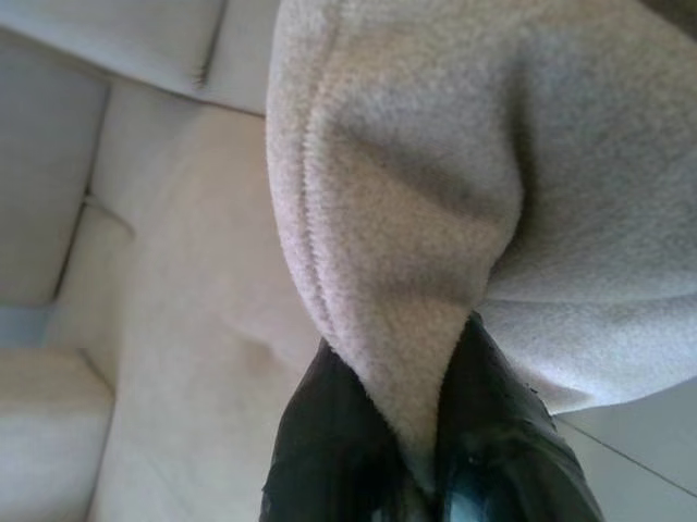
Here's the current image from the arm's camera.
- deeper of pixel (244, 432) and pixel (679, 283): pixel (244, 432)
- spatial distance pixel (620, 198) to pixel (511, 189): 0.6 inches
- nearer to lens (pixel (43, 377) / pixel (28, 280)): pixel (43, 377)
- pixel (511, 189) depth estimate: 2.5 inches
- sensor-to-pixel (413, 410) distance: 2.3 inches
- real distance pixel (413, 410) to pixel (28, 280): 44.6 inches
